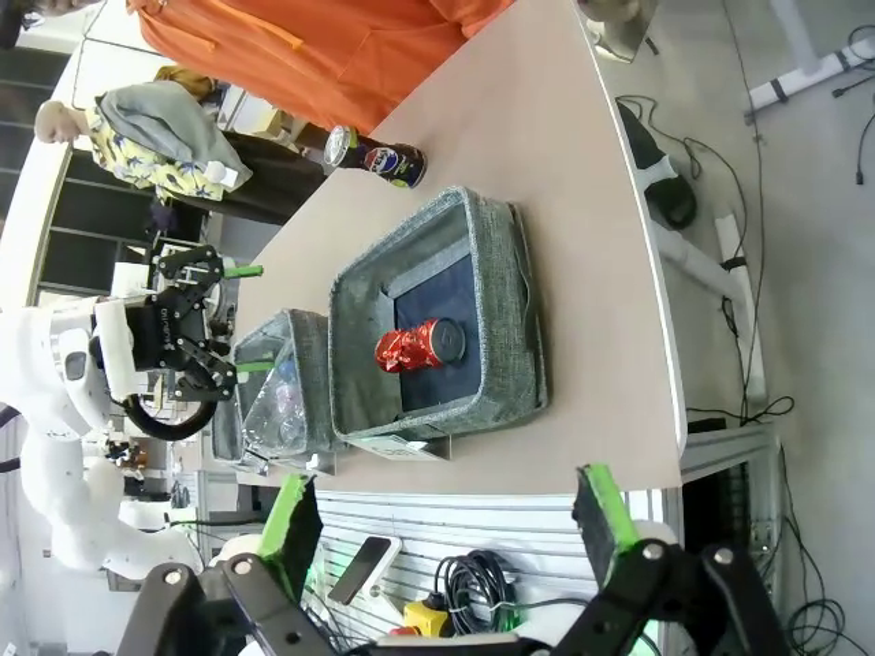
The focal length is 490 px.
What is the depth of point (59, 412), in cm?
38.7
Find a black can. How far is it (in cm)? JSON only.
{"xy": [399, 163], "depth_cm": 64.1}
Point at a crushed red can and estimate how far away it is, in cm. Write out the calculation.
Location: (435, 342)
Edges: (414, 328), (426, 367)
Span in pixels = √((426 - 414)² + (367 - 328)²) = 41 px
Actual span ≈ 4.8 cm
Depth = focal length × actual span / span in pixels = 490 × 4.8 / 41 = 57.4 cm
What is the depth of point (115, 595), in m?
3.557
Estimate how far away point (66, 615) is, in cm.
319.1
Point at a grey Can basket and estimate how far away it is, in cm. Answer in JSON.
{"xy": [502, 369], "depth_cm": 41.9}
